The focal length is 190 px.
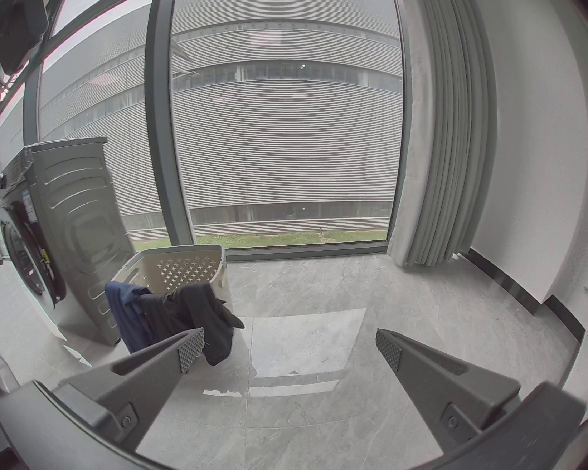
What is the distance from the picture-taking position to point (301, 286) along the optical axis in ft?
3.210

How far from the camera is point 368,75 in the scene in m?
0.862

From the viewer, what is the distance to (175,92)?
0.781 meters

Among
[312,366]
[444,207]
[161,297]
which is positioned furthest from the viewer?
[444,207]

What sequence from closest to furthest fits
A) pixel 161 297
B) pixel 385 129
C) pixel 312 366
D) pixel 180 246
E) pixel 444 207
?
pixel 161 297 → pixel 312 366 → pixel 180 246 → pixel 444 207 → pixel 385 129

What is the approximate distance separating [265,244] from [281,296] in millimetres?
454

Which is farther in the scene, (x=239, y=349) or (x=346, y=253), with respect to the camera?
(x=346, y=253)

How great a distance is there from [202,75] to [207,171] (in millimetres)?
565

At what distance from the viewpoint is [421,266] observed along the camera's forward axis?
3.647 ft

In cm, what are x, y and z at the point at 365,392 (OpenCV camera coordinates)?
(23.8, 51.0, 46.9)

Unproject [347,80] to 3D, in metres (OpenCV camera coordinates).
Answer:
(0.317, -0.893, 0.872)

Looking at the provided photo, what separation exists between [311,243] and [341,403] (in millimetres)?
972

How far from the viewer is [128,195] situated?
0.958 meters

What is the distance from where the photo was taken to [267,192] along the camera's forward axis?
1.114 meters

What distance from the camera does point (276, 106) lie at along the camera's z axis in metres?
0.905

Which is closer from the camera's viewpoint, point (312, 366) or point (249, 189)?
point (312, 366)

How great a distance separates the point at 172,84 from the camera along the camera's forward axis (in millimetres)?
757

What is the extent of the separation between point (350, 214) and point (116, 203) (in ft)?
4.398

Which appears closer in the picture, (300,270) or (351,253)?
(300,270)

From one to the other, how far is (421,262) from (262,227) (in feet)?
3.479

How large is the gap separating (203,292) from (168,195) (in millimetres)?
746

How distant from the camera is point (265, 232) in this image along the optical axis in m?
1.225

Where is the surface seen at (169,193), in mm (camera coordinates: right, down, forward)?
(-694, -234, 903)
